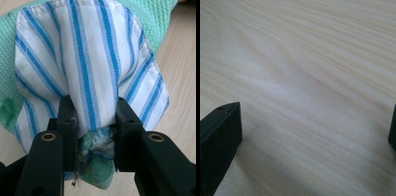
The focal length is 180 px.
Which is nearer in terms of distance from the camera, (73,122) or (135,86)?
(73,122)

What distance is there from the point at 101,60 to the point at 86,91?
0.054ft

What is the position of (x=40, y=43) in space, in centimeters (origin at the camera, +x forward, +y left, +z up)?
(9.2, 3.1, 2.9)

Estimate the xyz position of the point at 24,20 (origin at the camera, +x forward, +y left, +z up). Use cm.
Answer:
(9.0, 3.9, 4.1)

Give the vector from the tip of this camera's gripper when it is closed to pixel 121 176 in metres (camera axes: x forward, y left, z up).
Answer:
(0.082, -0.029, -0.078)

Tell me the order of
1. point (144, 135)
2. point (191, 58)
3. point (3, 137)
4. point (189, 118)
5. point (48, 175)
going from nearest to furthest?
1. point (48, 175)
2. point (144, 135)
3. point (3, 137)
4. point (189, 118)
5. point (191, 58)

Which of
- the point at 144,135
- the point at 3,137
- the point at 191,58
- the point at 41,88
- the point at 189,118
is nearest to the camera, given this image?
the point at 144,135

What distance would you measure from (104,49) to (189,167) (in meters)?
0.06

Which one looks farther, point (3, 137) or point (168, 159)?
point (3, 137)

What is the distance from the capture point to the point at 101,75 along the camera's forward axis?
0.09 m

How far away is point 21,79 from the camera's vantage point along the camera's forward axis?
9.3 cm

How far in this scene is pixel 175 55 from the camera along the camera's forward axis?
0.27 metres

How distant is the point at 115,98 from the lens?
0.09 meters

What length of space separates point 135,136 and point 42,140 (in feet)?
0.13

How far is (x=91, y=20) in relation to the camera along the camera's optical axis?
0.08 metres

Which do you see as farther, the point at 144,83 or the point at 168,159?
the point at 144,83

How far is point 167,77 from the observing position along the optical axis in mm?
255

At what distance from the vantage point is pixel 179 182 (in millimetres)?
51

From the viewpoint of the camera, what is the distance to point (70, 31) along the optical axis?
8.4cm

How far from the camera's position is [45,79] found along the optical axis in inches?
3.73

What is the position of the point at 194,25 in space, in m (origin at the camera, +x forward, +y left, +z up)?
(0.301, -0.152, 0.115)

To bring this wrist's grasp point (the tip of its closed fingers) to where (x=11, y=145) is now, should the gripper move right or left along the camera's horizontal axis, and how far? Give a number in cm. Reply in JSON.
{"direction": "left", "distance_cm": 8.7}

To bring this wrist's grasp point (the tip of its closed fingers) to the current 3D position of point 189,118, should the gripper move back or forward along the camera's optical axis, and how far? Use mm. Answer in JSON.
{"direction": "forward", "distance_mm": 127}

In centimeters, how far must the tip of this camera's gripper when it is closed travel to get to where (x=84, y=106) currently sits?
2.9

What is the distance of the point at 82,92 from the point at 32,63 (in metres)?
0.03

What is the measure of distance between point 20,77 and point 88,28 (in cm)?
4.4
